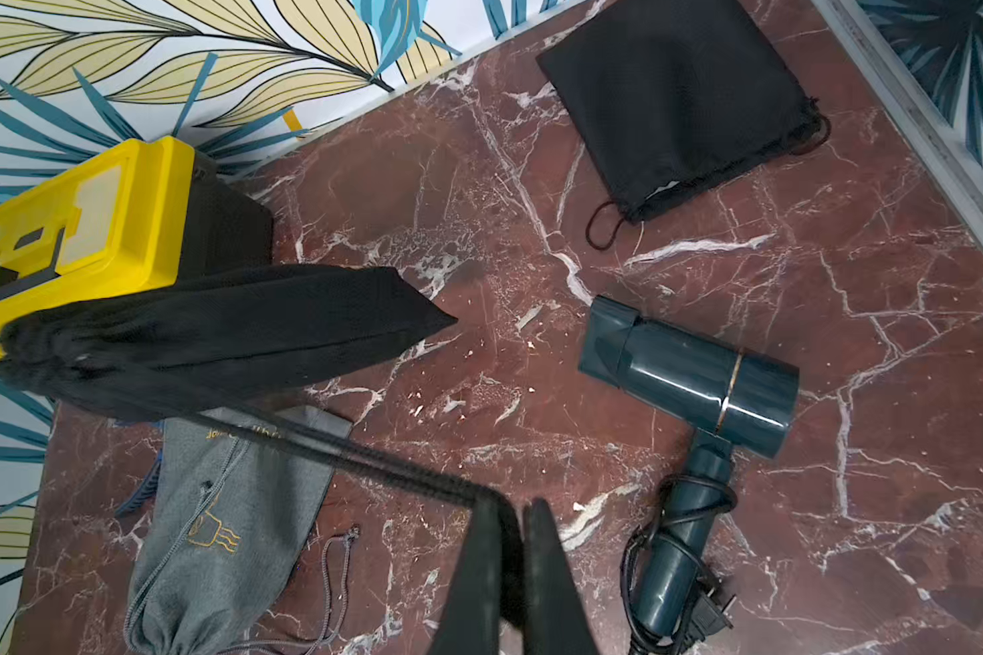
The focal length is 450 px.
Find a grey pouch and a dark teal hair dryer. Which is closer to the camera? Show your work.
Grey pouch: at (237, 498), depth ≈ 43.0 cm
Dark teal hair dryer: at (719, 387), depth ≈ 32.1 cm
Comparison: 32.1 < 43.0
Closer: dark teal hair dryer
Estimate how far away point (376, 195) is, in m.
0.582
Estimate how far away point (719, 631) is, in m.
0.332
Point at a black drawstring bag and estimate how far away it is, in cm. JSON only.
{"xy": [683, 97], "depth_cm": 45.4}
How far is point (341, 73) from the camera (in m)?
0.617
